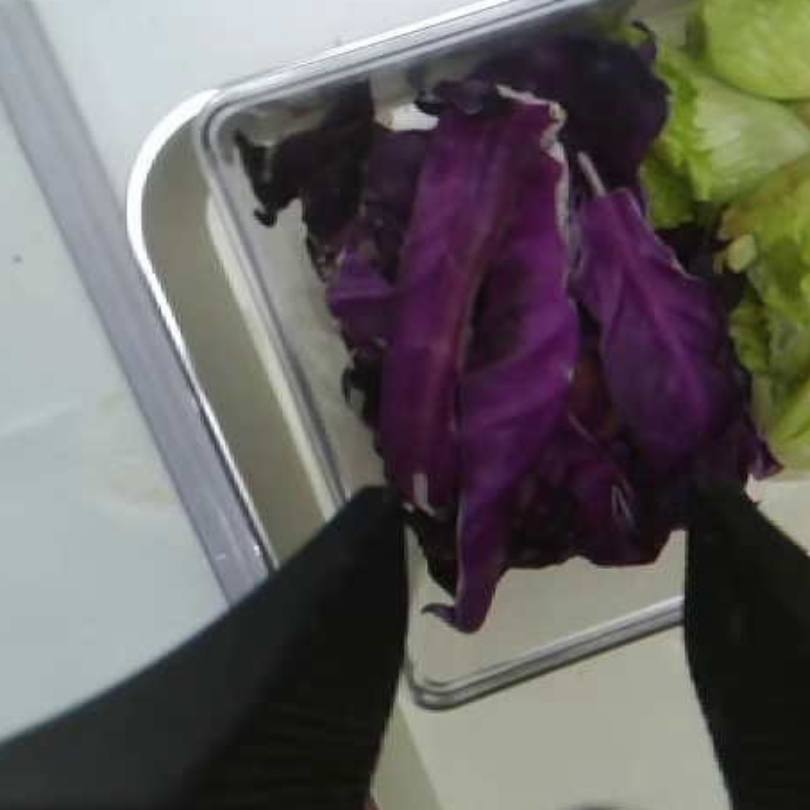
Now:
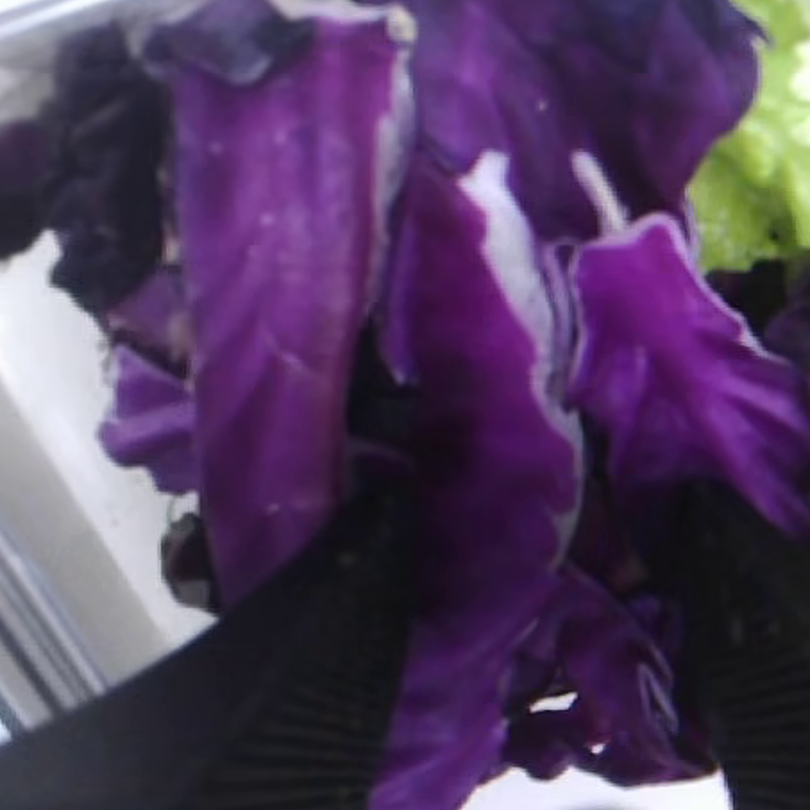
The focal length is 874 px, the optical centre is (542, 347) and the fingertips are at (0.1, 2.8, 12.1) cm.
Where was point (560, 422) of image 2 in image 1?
[570, 305]
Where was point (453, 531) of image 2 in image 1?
[507, 374]
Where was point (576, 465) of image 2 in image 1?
[575, 334]
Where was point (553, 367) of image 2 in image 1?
[569, 271]
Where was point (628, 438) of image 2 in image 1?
[611, 331]
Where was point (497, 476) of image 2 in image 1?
[534, 340]
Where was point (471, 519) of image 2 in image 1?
[518, 367]
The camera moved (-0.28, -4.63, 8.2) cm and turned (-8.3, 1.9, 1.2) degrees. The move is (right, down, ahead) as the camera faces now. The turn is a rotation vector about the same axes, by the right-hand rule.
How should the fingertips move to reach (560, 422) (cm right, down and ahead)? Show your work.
Match in image 1: (570, 305)
Lens distortion: small
Without the rotation = (570, 305) rotated by (8.3, -1.9, -1.2) degrees = (539, 176)
Disparity in y = 176 - 422 = -246 px
Pixels from centre = 176 - 347 = -171 px
Depth = (focal length · move down - pixels from centre · move ahead) / disparity = (874 · (-4.63) - (-171) · 8.2) / (-246) = (-4046.62 - (-1402.2)) / (-246) = -2644.42 / (-246) = 10.7 cm
Right of the camera = (x - centre x) · depth / focal length = (560 - 542) · 10.7 / 874 = 0.2 cm
Down from the camera = (y - centre y) · depth / focal length = (422 - 347) · 10.7 / 874 = 0.9 cm
From the fingertips = (right, down, depth) - fingertips = (0.2, 0.9, 10.7) - (0.1, 2.8, 12.1) = (0.1, -1.9, -1.4) cm
Between the fingers? no
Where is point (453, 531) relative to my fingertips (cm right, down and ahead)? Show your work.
Match in image 1: (507, 374)
Lens distortion: small
Without the rotation = (507, 374) rotated by (8.3, -1.9, -1.2) degrees = (477, 248)
Disparity in y = 248 - 531 = -283 px
Pixels from centre = 248 - 347 = -99 px
Depth = (focal length · move down - pixels from centre · move ahead) / disparity = (874 · (-4.63) - (-99) · 8.2) / (-283) = (-4046.62 - (-811.8)) / (-283) = -3234.82 / (-283) = 11.4 cm
Right of the camera = (x - centre x) · depth / focal length = (453 - 542) · 11.4 / 874 = -1.2 cm
Down from the camera = (y - centre y) · depth / focal length = (531 - 347) · 11.4 / 874 = 2.4 cm
From the fingertips = (right, down, depth) - fingertips = (-1.2, 2.4, 11.4) - (0.1, 2.8, 12.1) = (-1.3, -0.4, -0.7) cm
Between the fingers? yes
